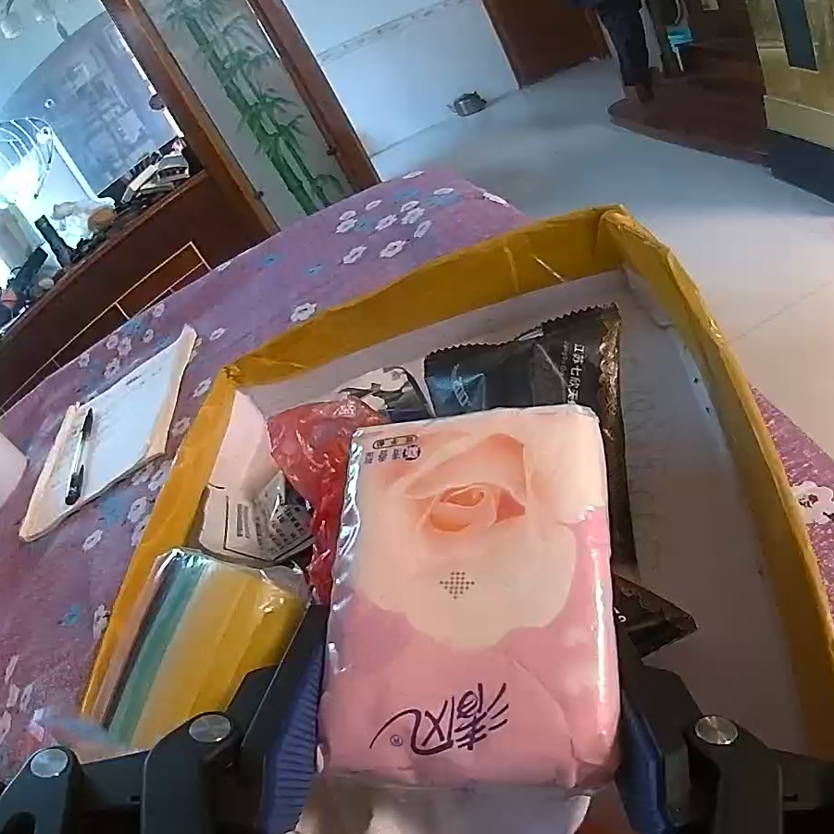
**Question:** Tell me the width of the pink tissue pack at (473, 609) in the real world. Roughly is fine.
**Answer:** Somewhere near 5 cm.

**Question:** Distance of the black packet at (566, 359) from the lens? Roughly is fine.
**Answer:** Its depth is about 17 cm.

